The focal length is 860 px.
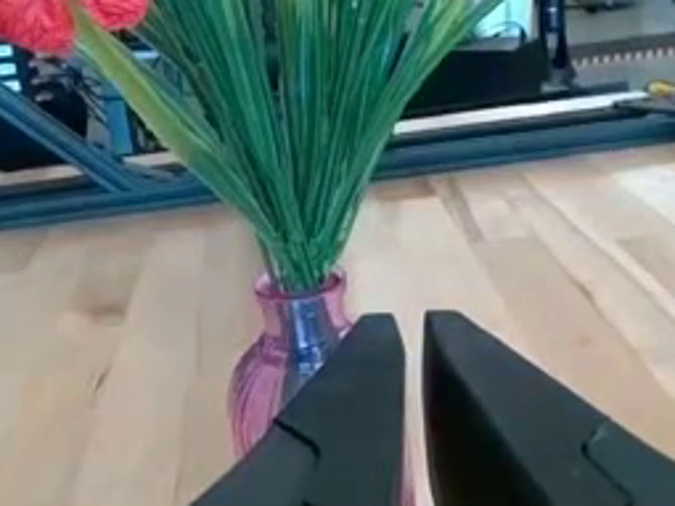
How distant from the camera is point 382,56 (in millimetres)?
234

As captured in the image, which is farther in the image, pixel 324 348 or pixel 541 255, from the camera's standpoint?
pixel 541 255

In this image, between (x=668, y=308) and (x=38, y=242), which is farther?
(x=38, y=242)

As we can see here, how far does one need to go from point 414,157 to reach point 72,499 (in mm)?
480

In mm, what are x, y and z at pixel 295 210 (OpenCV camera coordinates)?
(-12, -13, 249)

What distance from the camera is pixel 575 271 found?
55.6 centimetres

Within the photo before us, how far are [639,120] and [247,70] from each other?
655 mm

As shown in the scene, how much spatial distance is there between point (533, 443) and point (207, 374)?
0.423 metres

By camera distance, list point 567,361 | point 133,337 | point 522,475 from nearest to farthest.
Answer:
point 522,475
point 567,361
point 133,337

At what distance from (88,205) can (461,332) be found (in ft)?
2.325

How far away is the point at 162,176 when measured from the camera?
769mm

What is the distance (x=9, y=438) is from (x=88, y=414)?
0.041 meters

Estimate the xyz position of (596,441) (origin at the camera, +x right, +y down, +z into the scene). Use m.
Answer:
(0.021, 0.015, 0.072)

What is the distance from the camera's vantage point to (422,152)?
78.4 cm

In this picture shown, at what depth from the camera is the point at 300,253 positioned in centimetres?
25.5

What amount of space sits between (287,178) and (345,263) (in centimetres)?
36.4

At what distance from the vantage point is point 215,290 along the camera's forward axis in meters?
0.587

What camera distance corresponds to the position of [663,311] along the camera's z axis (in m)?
0.496

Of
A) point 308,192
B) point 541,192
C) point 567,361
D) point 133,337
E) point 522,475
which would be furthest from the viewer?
point 541,192

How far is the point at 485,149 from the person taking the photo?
2.574 ft

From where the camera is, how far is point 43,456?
0.424 meters

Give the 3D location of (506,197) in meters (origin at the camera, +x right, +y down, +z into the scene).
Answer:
(0.136, -0.046, 0.693)

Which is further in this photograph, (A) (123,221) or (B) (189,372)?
(A) (123,221)
